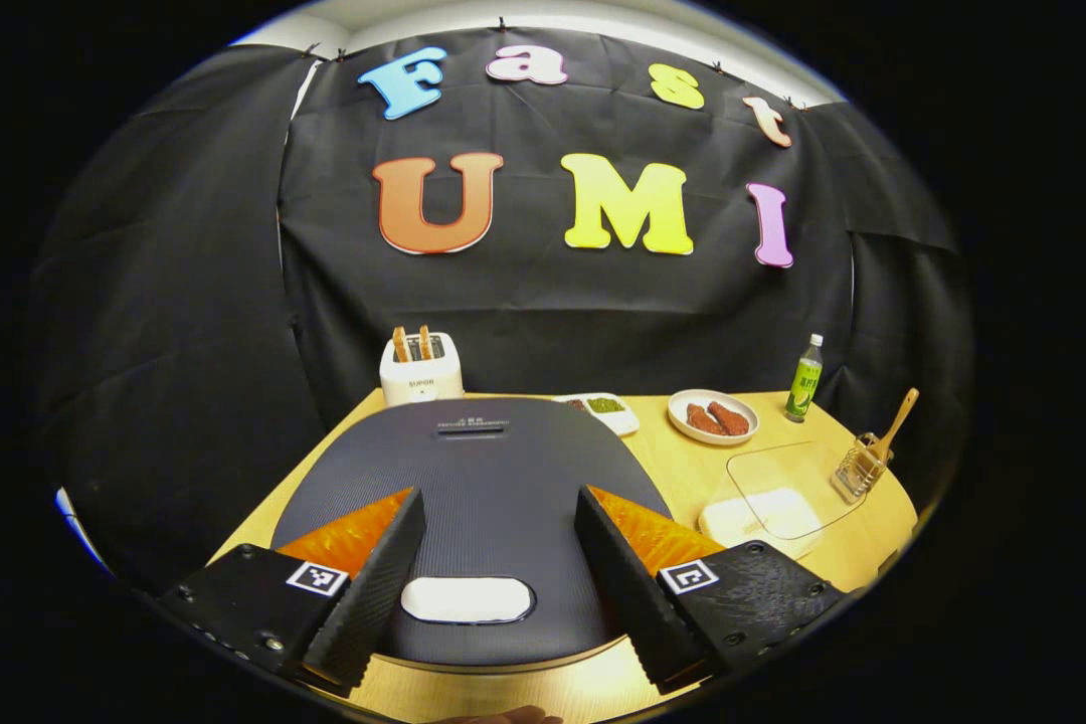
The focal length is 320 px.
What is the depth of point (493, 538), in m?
0.128
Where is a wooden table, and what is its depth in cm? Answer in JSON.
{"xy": [672, 472], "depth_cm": 41.5}
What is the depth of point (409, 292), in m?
0.682
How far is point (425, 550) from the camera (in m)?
0.118
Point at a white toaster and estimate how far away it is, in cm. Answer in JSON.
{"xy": [420, 369], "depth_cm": 43.2}
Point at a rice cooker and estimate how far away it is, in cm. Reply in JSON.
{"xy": [491, 463], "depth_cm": 18.7}
